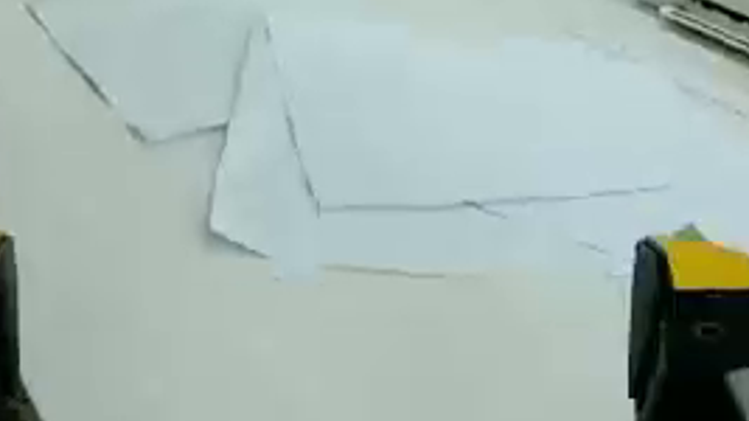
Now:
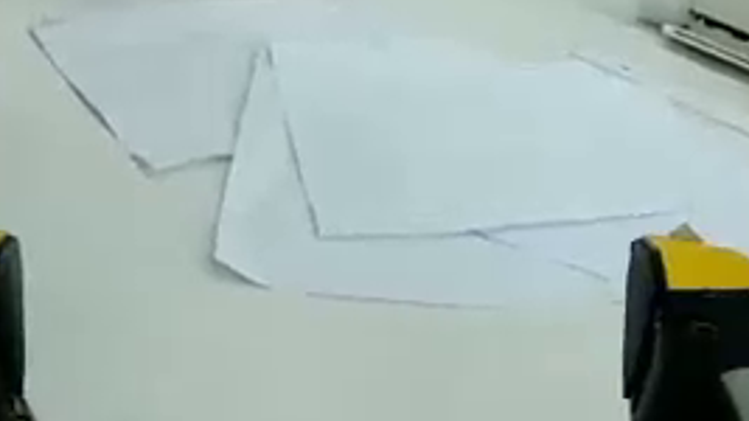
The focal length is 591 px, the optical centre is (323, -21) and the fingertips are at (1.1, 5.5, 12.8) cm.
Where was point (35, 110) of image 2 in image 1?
[32, 84]
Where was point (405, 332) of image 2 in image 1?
[403, 305]
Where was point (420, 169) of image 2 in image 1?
[417, 143]
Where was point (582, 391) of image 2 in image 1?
[585, 369]
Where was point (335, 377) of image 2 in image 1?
[333, 350]
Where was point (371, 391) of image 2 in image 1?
[370, 365]
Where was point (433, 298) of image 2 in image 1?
[430, 271]
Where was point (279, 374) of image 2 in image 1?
[276, 347]
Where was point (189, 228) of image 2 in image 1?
[186, 199]
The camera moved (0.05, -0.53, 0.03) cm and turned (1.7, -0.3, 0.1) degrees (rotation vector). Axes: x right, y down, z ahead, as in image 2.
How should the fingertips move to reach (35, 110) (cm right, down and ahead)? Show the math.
In image 1: (32, 84)
Lens distortion: too large to triangulate
Depth ≈ 30.0 cm
Right of the camera ≈ -16.3 cm
Down from the camera ≈ 7.5 cm
Offset = (right, down, depth) − fingertips = (-16.3, 7.5, 30.0) − (1.1, 5.5, 12.8) = (-17.4, 2.0, 17.2) cm
Would the fingertips close on that exact spot? no
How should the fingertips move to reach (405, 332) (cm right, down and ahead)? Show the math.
In image 1: (403, 305)
Lens distortion: too large to triangulate
Depth ≈ 19.9 cm
Right of the camera ≈ 3.2 cm
Down from the camera ≈ 13.8 cm
Offset = (right, down, depth) − fingertips = (3.2, 13.8, 19.9) − (1.1, 5.5, 12.8) = (2.1, 8.3, 7.1) cm
Would the fingertips close on that exact spot? no
